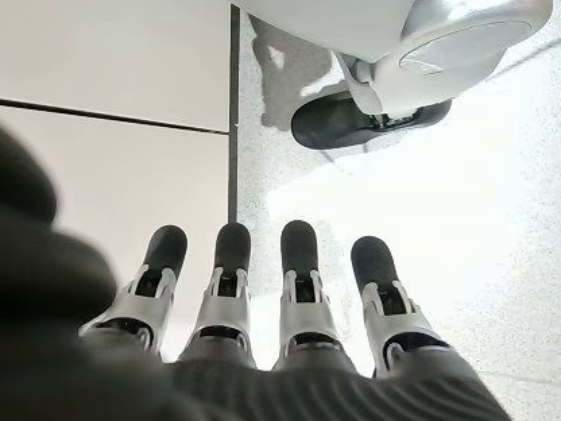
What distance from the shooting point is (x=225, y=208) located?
528mm

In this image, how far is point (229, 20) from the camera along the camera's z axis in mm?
494

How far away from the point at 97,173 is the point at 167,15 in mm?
159

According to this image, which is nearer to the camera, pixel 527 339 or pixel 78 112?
pixel 78 112

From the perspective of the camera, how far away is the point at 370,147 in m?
0.56

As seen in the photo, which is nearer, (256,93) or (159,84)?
(159,84)

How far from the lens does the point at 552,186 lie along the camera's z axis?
546 millimetres

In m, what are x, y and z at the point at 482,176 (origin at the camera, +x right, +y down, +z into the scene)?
(0.241, -0.041, 0.552)

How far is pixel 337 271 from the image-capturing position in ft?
1.89

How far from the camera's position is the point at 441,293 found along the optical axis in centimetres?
56.6

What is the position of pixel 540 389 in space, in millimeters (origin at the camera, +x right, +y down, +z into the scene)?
(316, 221, 568)

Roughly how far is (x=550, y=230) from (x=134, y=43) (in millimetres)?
507

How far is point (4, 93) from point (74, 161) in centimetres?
6.0

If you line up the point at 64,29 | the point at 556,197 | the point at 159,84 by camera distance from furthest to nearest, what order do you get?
the point at 556,197 > the point at 159,84 > the point at 64,29

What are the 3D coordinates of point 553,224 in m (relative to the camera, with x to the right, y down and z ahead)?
(0.318, 0.018, 0.548)

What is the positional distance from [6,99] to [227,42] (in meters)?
0.32

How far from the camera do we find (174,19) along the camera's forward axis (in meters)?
0.37

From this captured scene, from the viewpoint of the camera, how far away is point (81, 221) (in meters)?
0.27

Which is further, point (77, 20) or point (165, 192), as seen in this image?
point (165, 192)

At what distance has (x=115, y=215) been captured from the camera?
0.996 ft

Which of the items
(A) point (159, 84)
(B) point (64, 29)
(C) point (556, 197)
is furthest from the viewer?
(C) point (556, 197)

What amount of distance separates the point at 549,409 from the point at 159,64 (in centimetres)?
60.5

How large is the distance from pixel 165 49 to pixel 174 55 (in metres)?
0.02
